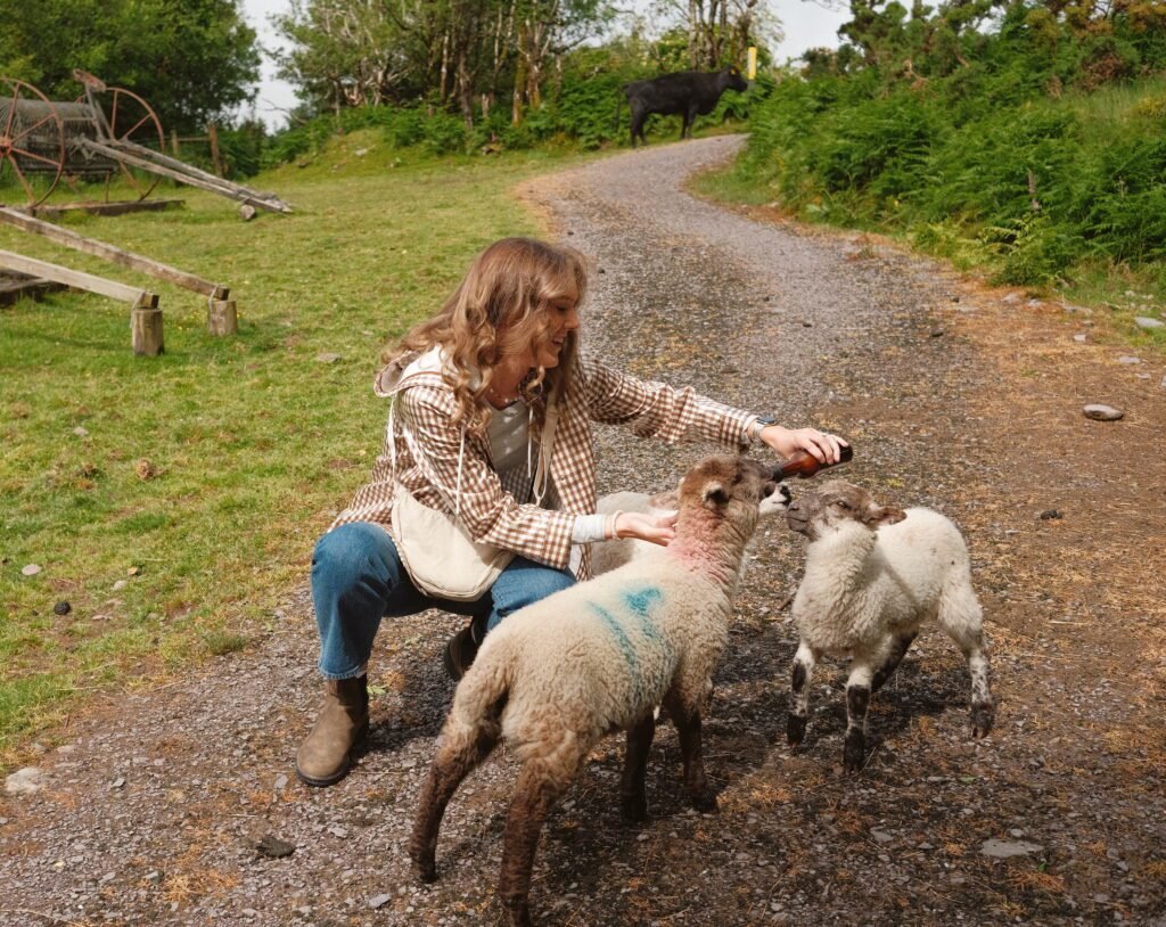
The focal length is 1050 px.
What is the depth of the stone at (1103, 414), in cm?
764.1
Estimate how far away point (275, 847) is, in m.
3.434
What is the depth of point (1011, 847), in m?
3.281
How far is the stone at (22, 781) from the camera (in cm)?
391.4
